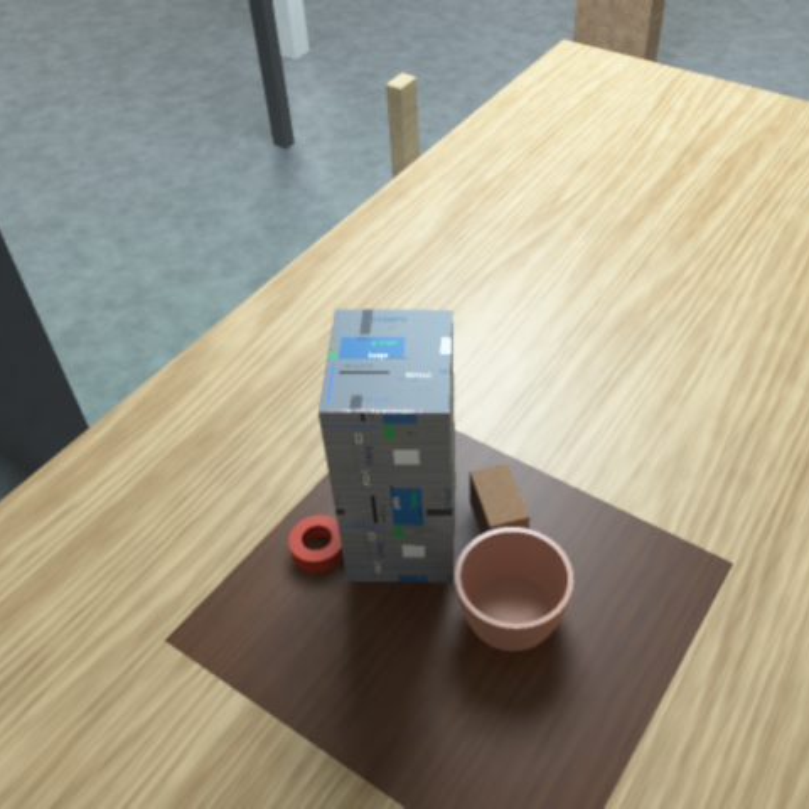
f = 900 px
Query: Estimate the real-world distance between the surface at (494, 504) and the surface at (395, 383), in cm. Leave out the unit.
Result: 21.8
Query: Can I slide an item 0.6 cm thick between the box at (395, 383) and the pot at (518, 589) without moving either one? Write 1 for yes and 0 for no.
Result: 1
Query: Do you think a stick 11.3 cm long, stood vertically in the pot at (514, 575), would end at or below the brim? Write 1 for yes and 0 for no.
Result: 0
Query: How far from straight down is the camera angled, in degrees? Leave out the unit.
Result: 44
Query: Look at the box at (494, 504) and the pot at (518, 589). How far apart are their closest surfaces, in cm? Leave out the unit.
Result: 1.2
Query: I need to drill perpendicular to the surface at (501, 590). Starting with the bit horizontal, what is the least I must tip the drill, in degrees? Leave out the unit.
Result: 90
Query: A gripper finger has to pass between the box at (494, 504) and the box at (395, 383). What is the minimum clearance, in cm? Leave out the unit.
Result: 1.6
